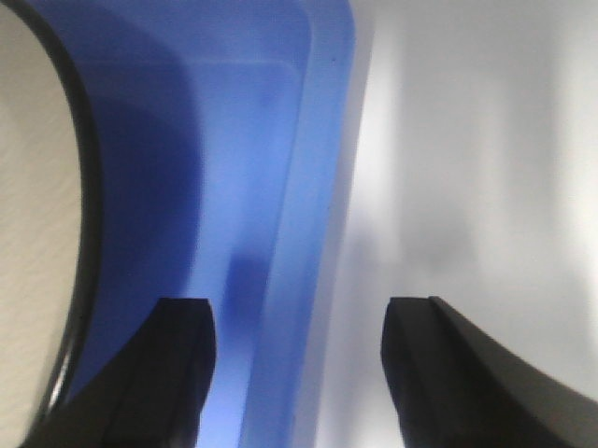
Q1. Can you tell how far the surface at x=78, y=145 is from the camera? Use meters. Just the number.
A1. 0.108

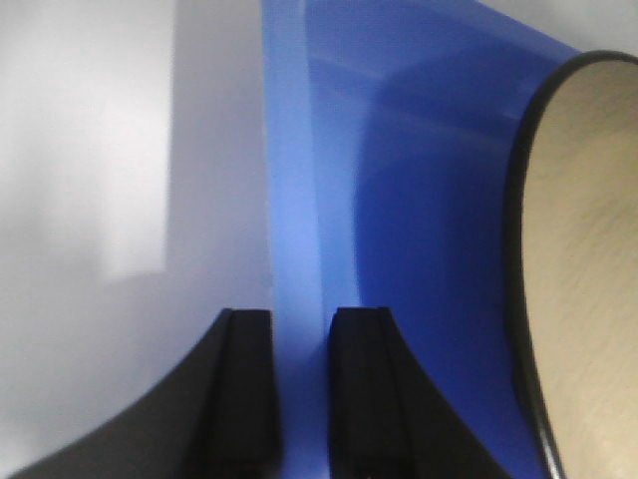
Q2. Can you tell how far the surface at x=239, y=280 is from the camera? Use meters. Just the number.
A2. 0.185

